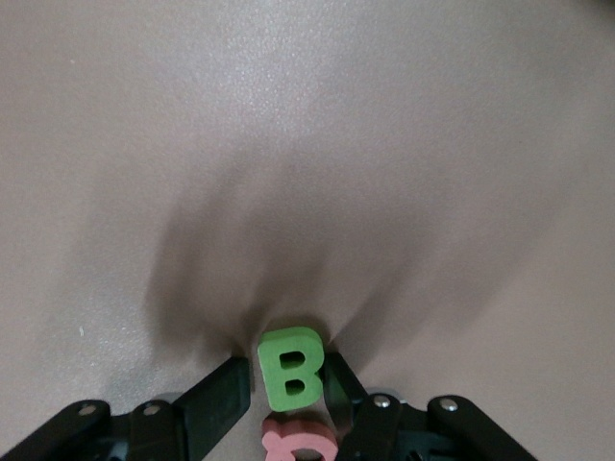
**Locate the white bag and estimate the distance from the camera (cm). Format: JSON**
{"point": null, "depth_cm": null}

**Give me the depth of pixel (131, 281). In cm, please. A rough figure will do. Format: JSON**
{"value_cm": 14}

